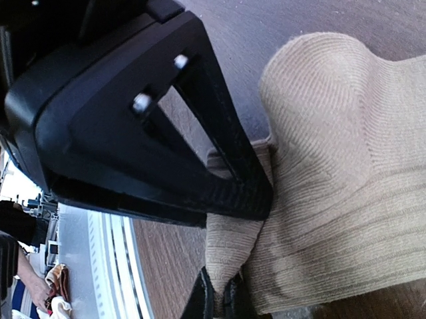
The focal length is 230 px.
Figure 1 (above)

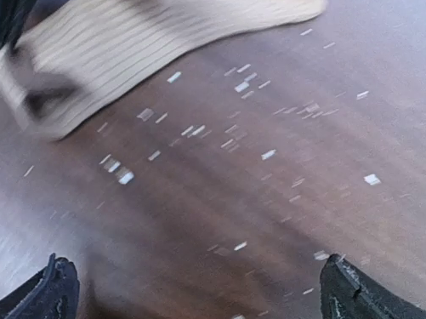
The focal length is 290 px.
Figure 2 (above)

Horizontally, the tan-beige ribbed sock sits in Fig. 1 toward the right.
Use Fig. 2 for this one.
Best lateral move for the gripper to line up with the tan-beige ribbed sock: left.
